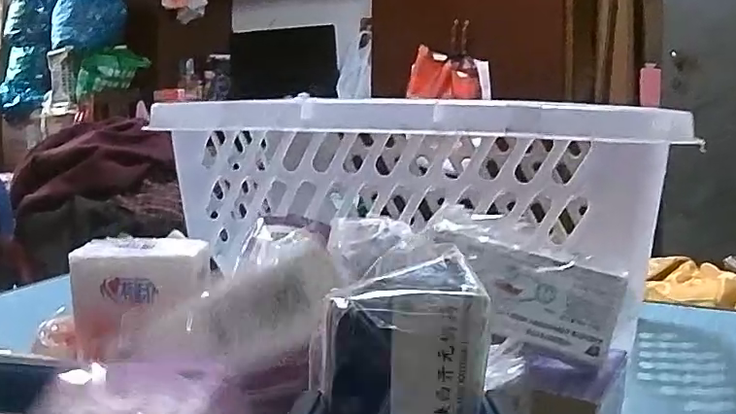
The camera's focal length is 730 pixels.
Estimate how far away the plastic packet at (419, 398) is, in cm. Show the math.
Physical size ~ 2.8 cm
Edge pixels: (324, 398), (482, 398)
Size in the image = 482 - 324 = 158 px
Distance = focal length * physical size / size in the image = 730 * 2.8 / 158 = 12.9 cm
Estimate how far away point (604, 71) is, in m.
2.746
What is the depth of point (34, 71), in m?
3.170
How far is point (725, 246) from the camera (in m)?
2.643
